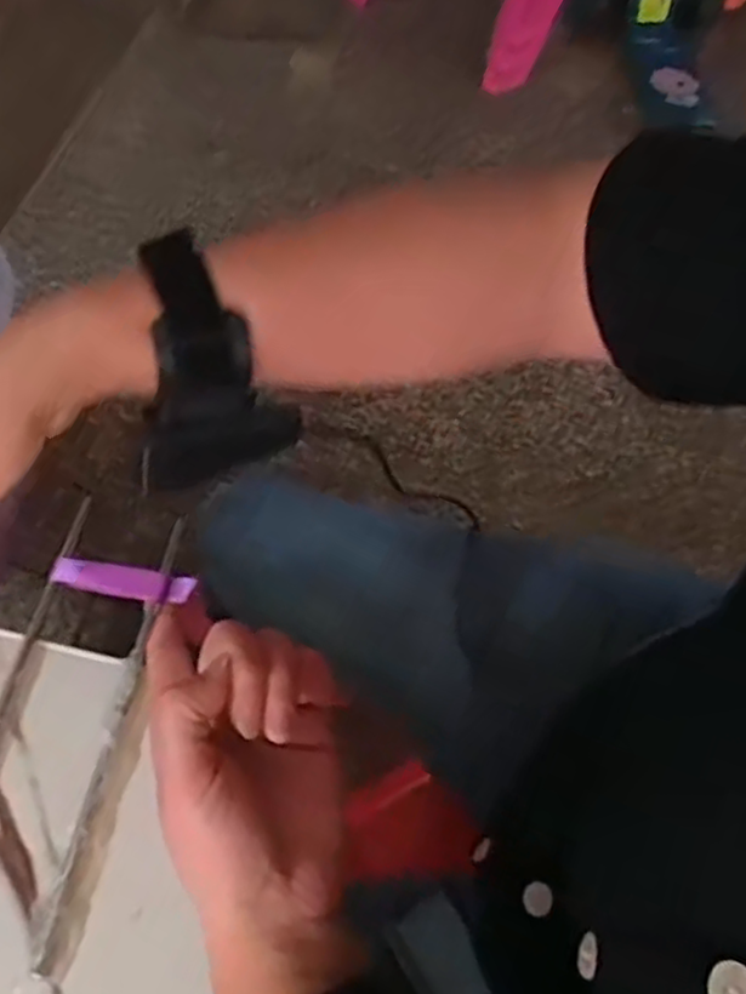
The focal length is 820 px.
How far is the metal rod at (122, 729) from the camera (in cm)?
34.5
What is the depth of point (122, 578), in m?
0.37
